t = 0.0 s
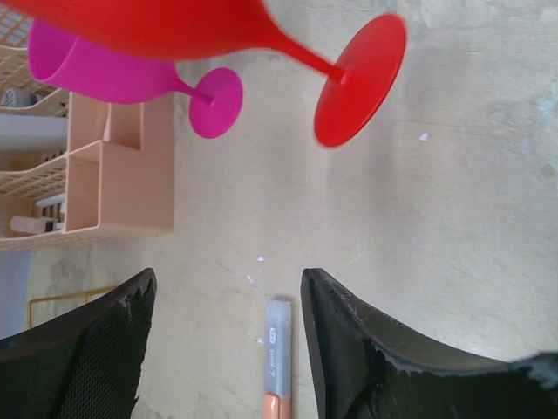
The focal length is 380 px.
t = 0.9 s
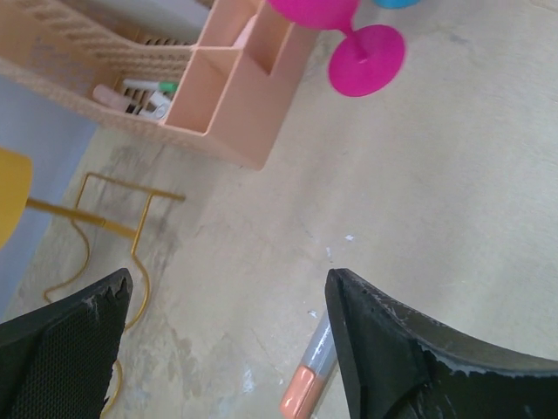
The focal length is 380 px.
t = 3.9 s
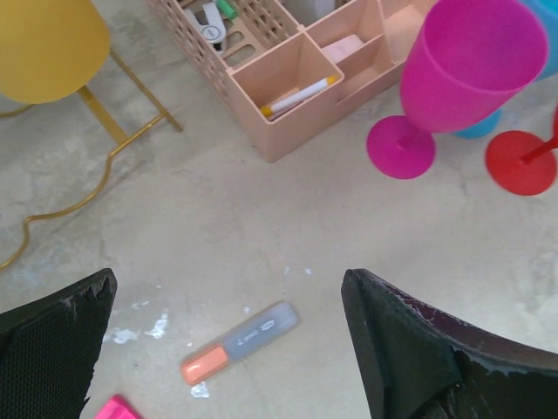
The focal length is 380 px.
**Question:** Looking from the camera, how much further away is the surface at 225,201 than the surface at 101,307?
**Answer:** The difference in camera distance, the surface at 225,201 minus the surface at 101,307, is 0.267 metres.

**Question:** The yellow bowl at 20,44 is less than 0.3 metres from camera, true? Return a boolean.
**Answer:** True

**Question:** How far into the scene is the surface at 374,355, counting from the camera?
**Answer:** From where the picture was taken, the surface at 374,355 is about 0.121 metres away.

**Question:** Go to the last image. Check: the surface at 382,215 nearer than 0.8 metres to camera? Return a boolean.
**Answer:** True

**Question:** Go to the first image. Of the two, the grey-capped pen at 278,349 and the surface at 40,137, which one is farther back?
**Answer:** Comparing how far the grey-capped pen at 278,349 and the surface at 40,137 are from the camera, the farther is the surface at 40,137.

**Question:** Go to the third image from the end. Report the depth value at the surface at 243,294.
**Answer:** The estimated depth of the surface at 243,294 from the camera is 0.342 metres.

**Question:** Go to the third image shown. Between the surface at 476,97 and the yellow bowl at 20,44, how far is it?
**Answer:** The yellow bowl at 20,44 and the surface at 476,97 sit about 0.275 metres from each other.

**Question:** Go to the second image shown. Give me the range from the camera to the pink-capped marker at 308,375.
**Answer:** The camera depth at the pink-capped marker at 308,375 is 0.291 metres.

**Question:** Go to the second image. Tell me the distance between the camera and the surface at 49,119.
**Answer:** The range from the camera to the surface at 49,119 is 0.554 metres.

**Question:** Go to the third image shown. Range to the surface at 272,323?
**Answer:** From the lens, the surface at 272,323 is about 0.349 metres away.

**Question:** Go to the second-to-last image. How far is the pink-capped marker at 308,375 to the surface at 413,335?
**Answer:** Straight-line distance, the pink-capped marker at 308,375 to the surface at 413,335: 0.230 metres.

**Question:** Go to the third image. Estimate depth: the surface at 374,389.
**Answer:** Relative to the camera, the surface at 374,389 sits at a depth of 0.121 metres.

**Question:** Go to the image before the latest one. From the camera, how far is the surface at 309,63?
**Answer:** The surface at 309,63 appears at a camera distance of 0.396 metres.

